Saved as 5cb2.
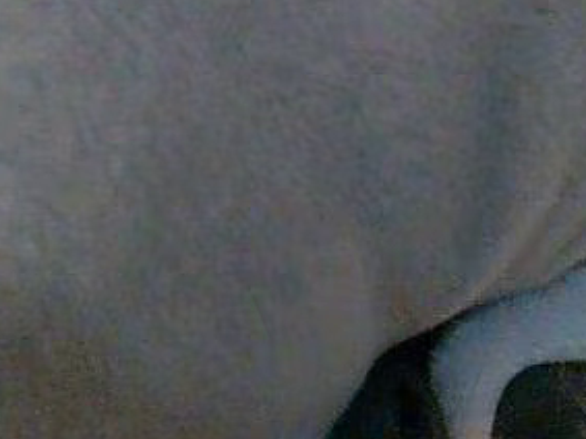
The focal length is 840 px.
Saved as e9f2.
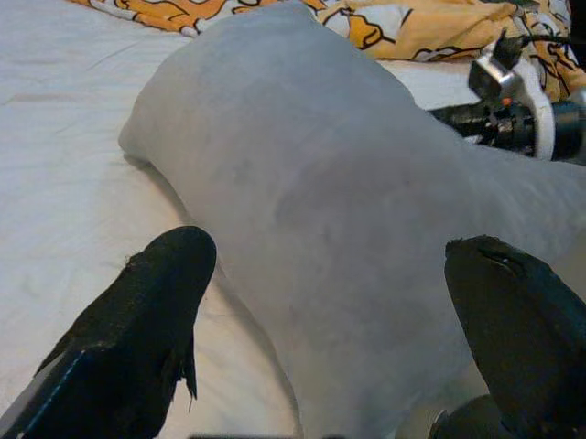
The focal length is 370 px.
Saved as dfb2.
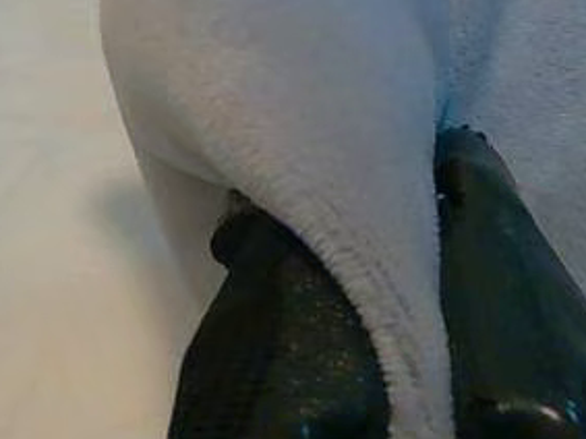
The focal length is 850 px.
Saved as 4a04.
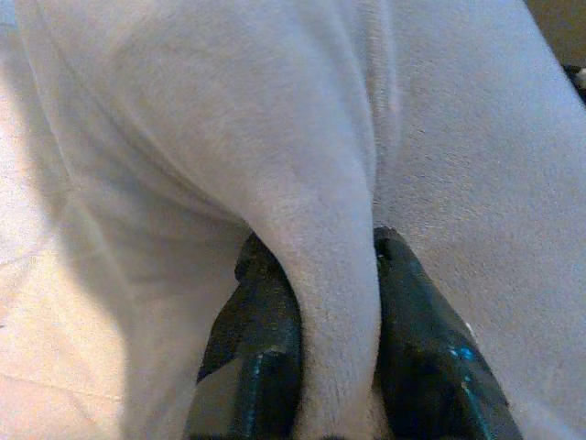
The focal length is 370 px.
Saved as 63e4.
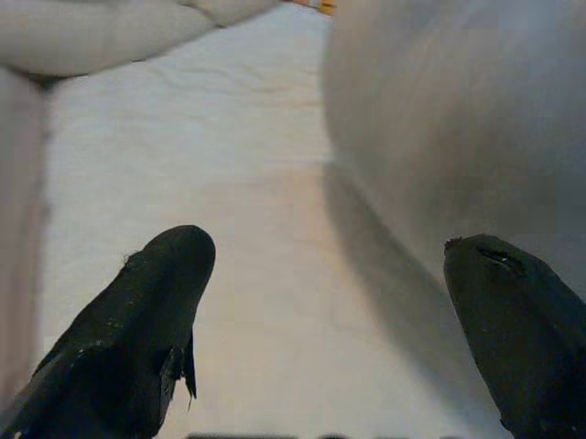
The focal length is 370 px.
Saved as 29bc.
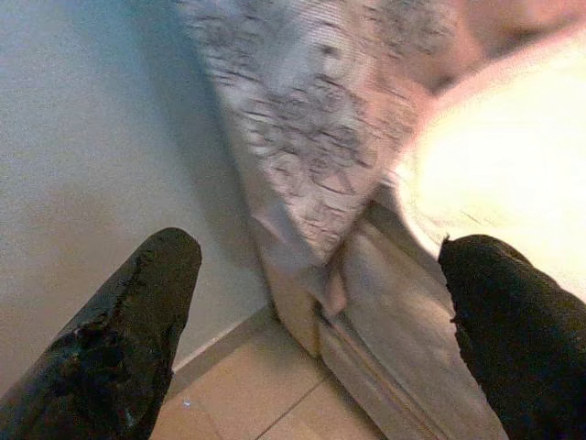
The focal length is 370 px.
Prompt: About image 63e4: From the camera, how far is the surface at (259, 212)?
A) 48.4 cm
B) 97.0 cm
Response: A)

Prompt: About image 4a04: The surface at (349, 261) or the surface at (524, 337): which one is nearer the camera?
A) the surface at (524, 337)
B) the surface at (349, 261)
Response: B)

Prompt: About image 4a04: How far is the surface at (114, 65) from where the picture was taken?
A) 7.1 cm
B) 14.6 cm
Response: A)

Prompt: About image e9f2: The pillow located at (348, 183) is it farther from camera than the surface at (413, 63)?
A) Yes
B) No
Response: B)

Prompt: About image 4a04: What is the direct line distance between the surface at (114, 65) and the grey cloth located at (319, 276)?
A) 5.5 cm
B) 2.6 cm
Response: A)

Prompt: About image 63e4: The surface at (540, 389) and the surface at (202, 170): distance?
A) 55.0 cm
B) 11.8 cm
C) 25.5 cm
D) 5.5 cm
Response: A)

